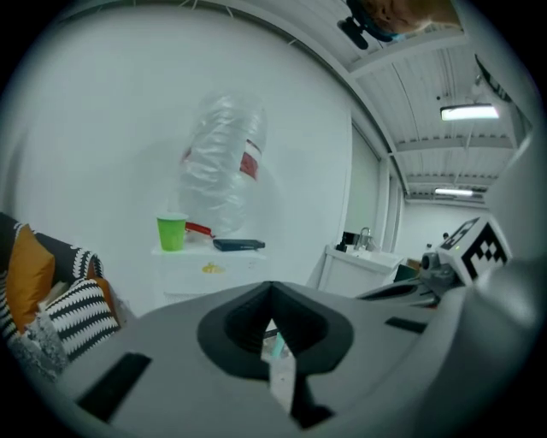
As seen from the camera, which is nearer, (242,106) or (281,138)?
(242,106)

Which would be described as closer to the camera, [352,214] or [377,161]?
[352,214]

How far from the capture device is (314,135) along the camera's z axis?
0.85m

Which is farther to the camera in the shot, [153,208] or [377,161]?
[377,161]

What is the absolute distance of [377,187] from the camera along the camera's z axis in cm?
209.7

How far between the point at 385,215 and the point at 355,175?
128.4 centimetres

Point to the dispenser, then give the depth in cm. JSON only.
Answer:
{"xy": [209, 274], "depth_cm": 27.9}

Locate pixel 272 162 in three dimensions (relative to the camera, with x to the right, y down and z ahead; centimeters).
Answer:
(-0.8, -32.1, 69.0)

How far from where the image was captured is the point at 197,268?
0.26 meters

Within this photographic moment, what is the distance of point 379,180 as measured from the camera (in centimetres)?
215.7

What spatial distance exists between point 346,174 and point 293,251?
90.2 centimetres

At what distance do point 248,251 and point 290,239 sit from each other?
0.47 meters

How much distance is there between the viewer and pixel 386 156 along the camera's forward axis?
2036 mm

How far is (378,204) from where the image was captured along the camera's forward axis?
84.68 inches

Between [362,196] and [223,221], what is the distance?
1.99 metres

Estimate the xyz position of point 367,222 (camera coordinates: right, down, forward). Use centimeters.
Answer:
(156.8, 6.2, 187.1)

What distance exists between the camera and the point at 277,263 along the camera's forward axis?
76.0cm

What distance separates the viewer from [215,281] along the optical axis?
288mm
